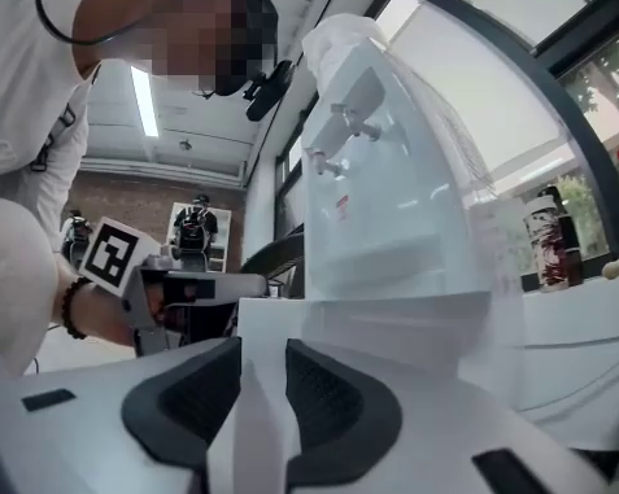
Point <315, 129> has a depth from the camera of 399 millimetres.
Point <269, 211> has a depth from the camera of 2601 millimetres.
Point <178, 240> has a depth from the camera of 1845 millimetres.
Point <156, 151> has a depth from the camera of 2589 millimetres.
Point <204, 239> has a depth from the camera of 2025 millimetres.
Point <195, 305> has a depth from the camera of 154 millimetres.
